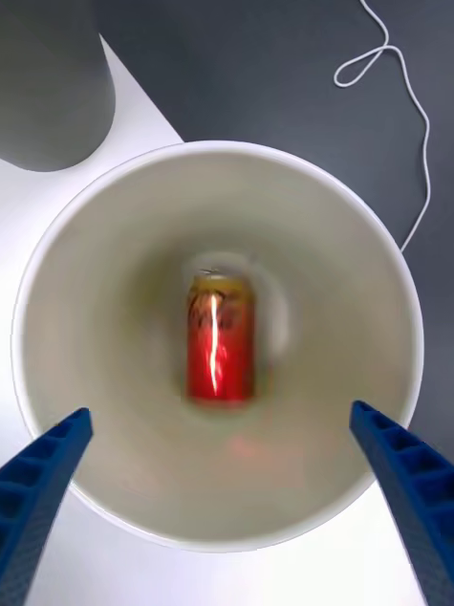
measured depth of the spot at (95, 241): 8.8 inches
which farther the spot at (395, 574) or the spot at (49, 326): the spot at (395, 574)
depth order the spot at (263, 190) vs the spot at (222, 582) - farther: the spot at (222, 582)
